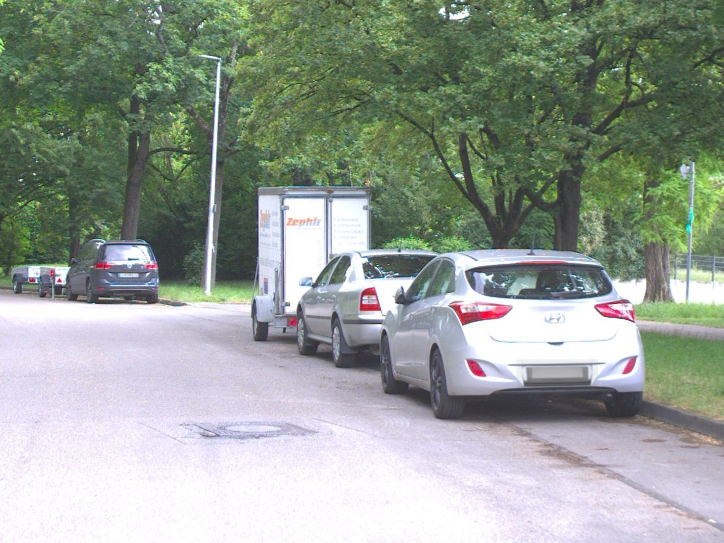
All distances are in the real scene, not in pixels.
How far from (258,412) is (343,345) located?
6.52 meters

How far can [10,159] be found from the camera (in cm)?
6882

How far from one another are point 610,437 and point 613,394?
807 millimetres

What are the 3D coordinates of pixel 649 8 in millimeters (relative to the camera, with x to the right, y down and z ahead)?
(3896, -3545, 24174)

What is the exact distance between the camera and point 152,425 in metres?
14.7

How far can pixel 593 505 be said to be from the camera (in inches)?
420

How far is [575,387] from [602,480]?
318 cm

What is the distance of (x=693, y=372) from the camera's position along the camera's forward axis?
715 inches

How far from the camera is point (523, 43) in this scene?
24594 mm

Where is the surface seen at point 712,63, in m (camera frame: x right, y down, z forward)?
(5.93, -3.50, 30.21)

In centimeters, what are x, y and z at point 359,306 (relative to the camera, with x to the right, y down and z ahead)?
(-3, 43, 2171)

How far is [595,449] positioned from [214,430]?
10.1 feet

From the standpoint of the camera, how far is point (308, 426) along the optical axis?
14.8 meters

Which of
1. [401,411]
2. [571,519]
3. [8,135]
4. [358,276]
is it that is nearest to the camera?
[571,519]

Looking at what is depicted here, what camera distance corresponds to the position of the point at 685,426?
48.7 ft

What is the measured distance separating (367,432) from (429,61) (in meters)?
11.3

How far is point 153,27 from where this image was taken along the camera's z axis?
178ft

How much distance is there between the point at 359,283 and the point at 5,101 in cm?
4077

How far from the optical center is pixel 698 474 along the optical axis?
472 inches

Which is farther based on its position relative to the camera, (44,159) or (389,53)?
(44,159)

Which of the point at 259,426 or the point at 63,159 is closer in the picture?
the point at 259,426

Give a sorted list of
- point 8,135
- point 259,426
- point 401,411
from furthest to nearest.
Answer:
point 8,135 → point 401,411 → point 259,426
